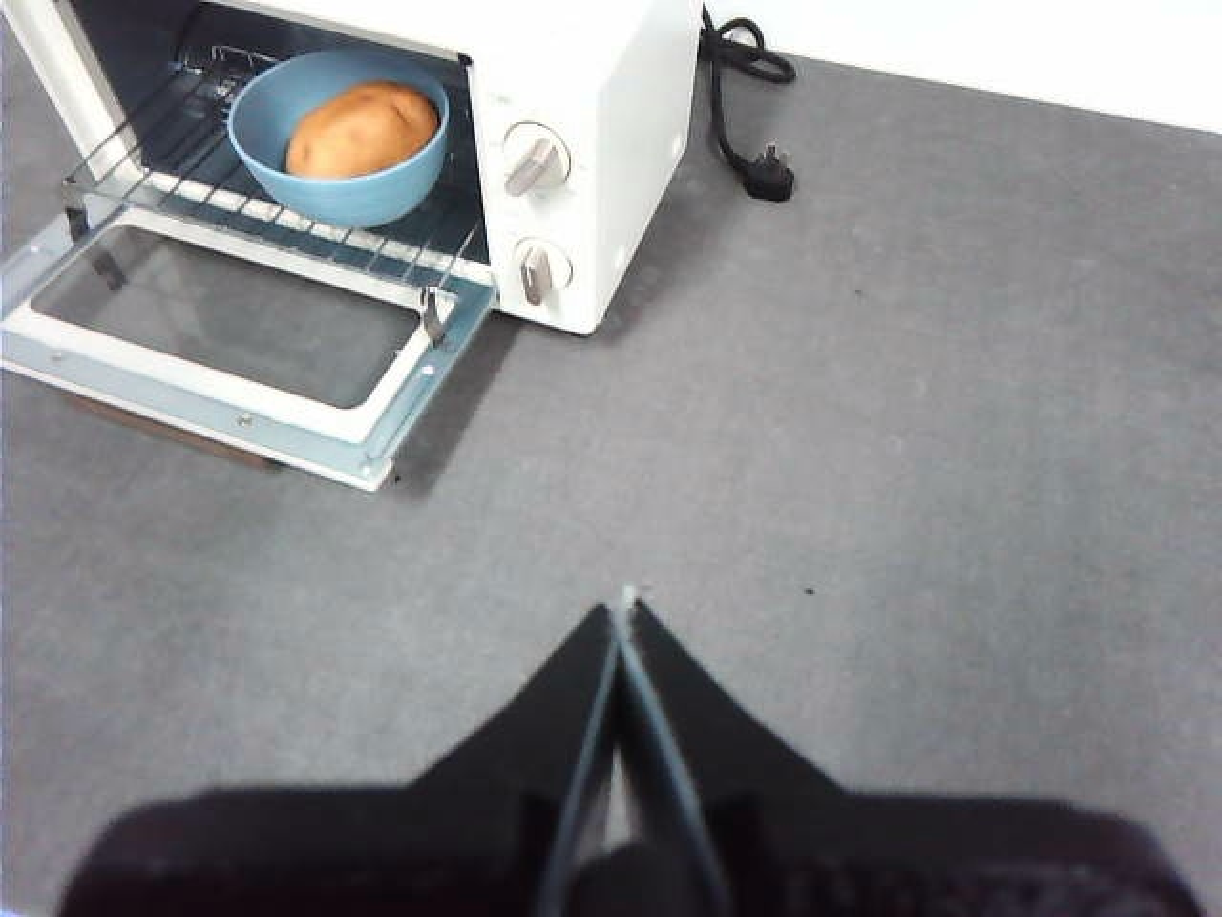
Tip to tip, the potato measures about 85 mm.
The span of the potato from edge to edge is 50 mm.
